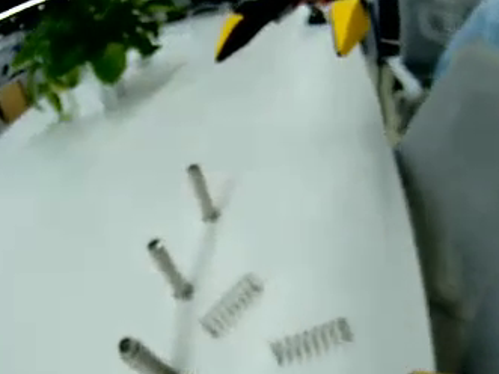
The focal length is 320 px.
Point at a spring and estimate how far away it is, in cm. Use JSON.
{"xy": [311, 343], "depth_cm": 20.4}
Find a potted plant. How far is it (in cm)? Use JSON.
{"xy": [107, 20], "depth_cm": 43.0}
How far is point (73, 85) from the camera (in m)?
0.500
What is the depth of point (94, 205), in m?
0.338
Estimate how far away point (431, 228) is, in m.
0.276
